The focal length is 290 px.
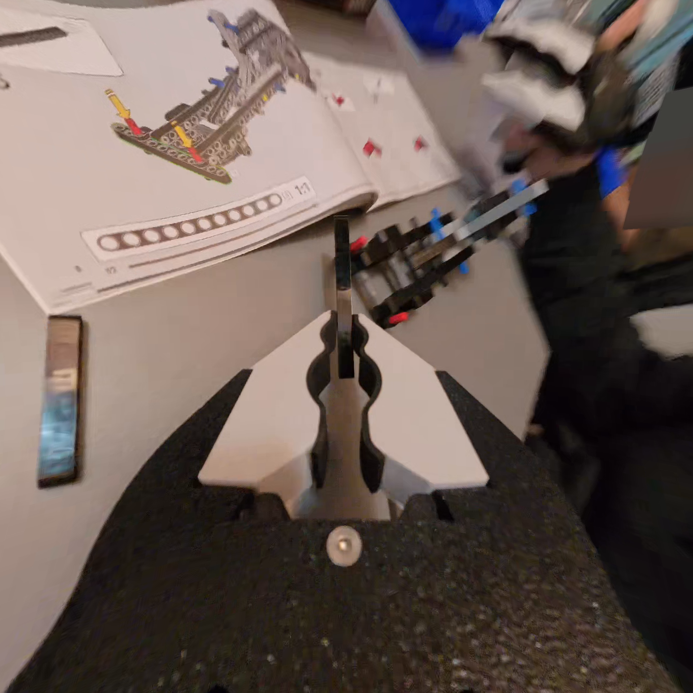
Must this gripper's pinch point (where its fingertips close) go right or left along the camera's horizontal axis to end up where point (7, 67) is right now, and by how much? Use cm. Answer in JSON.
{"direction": "left", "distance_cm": 13.1}

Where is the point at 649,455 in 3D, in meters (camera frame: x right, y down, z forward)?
(0.265, 0.095, 0.255)

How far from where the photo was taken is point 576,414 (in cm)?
36.7

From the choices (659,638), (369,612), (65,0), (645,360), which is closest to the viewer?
(369,612)

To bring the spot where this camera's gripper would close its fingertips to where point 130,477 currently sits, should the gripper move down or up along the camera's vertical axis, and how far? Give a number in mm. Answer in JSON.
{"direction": "down", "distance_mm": 60}

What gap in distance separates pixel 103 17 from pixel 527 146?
34.8 centimetres

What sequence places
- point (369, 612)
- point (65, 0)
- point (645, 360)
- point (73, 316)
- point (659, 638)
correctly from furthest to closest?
point (645, 360) > point (659, 638) > point (65, 0) > point (73, 316) > point (369, 612)

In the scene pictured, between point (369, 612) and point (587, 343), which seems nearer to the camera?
point (369, 612)

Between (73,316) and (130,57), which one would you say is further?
(130,57)

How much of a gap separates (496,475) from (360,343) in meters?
0.072

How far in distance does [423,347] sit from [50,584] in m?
0.208

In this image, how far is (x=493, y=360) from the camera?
0.913 ft

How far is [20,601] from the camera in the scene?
8.0 cm

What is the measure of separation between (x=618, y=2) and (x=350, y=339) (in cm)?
260.0

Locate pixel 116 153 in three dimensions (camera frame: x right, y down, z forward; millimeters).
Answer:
(-100, -84, 127)

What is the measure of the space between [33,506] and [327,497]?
10.4cm

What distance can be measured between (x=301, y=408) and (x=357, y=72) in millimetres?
327

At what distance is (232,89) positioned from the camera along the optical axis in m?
0.156

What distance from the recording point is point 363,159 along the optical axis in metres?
0.234

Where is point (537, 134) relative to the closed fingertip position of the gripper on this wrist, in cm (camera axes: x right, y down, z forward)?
(17.8, -18.3, 11.8)

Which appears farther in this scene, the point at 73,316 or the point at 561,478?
the point at 561,478

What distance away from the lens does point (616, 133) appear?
0.271m

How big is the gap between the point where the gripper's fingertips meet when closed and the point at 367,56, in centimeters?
30.4

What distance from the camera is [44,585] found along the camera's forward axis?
3.30 inches

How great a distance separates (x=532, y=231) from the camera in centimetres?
36.0

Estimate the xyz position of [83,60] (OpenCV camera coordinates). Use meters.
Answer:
(-0.116, -0.126, 0.129)

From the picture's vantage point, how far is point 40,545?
3.37 inches
